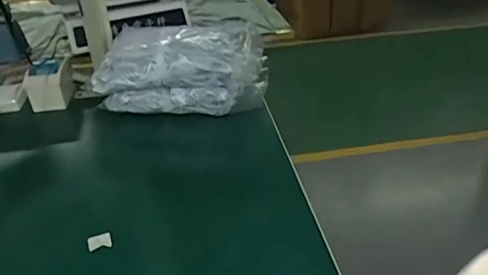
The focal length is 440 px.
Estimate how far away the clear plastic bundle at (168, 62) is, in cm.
90.0
